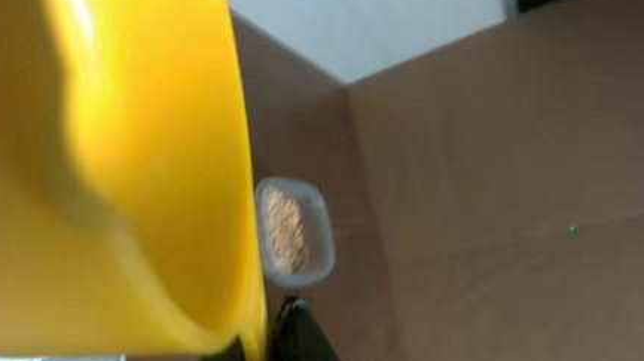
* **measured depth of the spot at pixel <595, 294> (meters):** 0.866
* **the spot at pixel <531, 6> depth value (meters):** 0.935
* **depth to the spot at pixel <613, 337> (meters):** 0.851
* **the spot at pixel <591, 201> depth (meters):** 0.878
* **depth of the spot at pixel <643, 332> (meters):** 0.832
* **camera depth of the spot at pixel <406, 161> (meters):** 1.043
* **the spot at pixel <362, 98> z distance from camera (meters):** 1.106
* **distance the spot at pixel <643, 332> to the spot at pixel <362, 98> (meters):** 0.661
